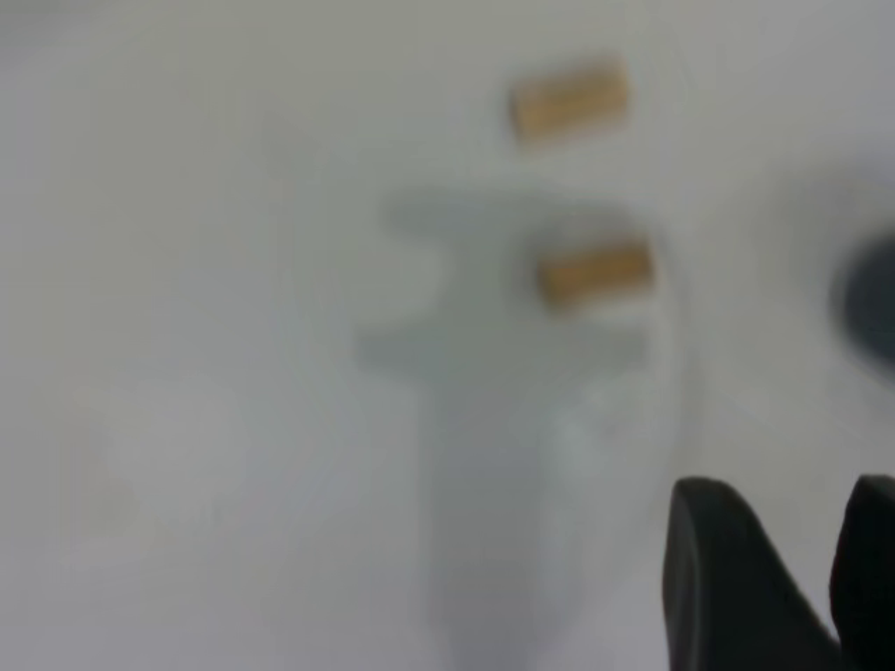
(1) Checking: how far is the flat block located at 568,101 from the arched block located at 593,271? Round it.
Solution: 10 centimeters
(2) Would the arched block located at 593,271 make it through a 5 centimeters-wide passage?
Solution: yes
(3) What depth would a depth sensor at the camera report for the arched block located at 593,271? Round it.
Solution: 47 centimeters
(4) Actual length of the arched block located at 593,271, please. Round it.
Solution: 6 centimeters
